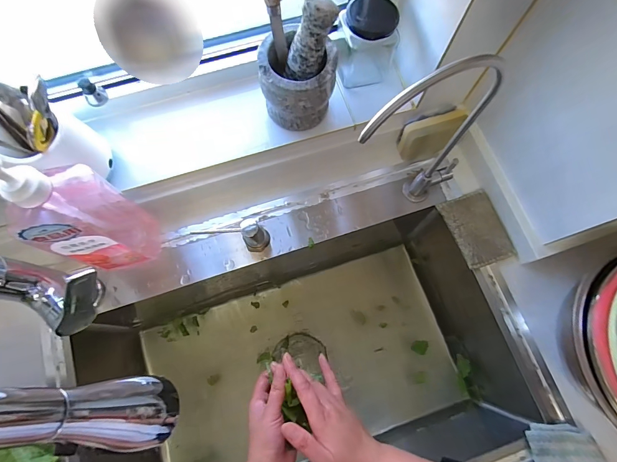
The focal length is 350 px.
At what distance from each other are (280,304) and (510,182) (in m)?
0.457

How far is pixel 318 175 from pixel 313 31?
31.0cm

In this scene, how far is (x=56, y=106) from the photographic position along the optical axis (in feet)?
1.512

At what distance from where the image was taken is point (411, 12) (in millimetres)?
501

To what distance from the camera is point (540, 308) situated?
54.8 centimetres

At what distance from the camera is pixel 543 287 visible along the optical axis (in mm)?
563

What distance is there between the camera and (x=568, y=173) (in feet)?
1.480

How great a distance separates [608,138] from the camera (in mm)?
390

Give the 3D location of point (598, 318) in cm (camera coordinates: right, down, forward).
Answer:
(35.2, 10.6, 42.6)

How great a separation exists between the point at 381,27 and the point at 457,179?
29.1cm

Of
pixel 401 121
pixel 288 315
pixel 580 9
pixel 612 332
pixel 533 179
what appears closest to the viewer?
pixel 580 9

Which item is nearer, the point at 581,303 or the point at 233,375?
the point at 581,303

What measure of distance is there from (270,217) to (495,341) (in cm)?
41.6

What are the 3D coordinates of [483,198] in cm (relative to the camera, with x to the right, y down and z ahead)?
(28.8, -5.4, 57.7)

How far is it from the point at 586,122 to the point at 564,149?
0.044m

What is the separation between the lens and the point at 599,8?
1.155 feet

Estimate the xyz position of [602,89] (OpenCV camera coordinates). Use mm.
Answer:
(318, -154, 379)

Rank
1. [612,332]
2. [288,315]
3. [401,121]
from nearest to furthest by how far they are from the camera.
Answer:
[612,332]
[401,121]
[288,315]

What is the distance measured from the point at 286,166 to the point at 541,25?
44.3 centimetres

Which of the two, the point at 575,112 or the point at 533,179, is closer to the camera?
the point at 575,112

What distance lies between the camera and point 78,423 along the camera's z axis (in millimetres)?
204

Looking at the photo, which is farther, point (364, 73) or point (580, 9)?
point (364, 73)

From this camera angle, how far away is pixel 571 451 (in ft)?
1.504
